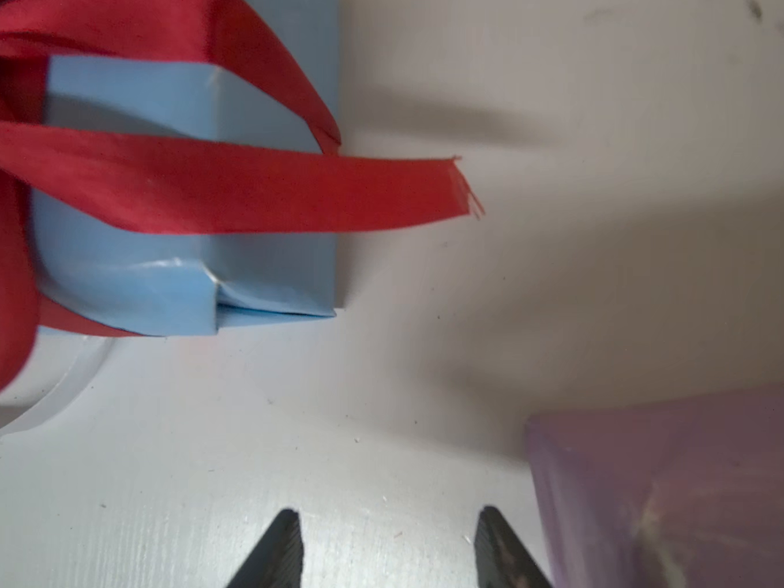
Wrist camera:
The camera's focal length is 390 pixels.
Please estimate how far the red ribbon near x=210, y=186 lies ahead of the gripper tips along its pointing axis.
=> ~2.2cm
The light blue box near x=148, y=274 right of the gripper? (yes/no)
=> No
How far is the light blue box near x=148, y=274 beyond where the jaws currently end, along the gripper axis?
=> ~1.9cm
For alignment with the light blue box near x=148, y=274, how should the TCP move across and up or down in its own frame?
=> 5.4cm to the left / 5.5cm up
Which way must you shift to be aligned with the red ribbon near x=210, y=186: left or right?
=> Left
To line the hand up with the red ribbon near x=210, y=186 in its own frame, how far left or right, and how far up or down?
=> 3.8cm to the left / 7.3cm up
